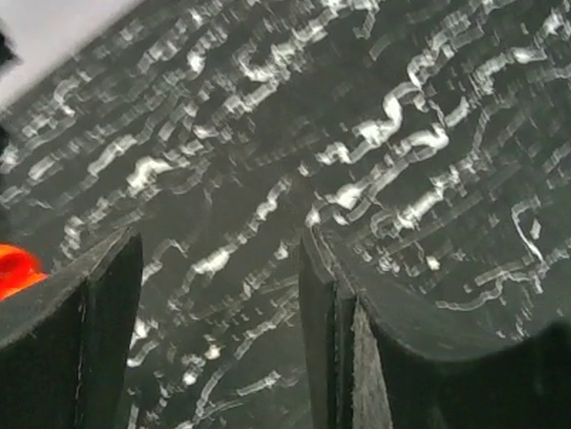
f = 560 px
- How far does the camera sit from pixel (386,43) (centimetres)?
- About 48.7 centimetres.
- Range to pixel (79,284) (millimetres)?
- The depth is 97 millimetres.
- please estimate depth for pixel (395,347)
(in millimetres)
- Around 70 millimetres.
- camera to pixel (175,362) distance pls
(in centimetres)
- Its depth is about 38.1 centimetres.
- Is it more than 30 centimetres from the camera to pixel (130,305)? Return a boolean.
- false
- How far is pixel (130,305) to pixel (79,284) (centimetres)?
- Roughly 4.3 centimetres.
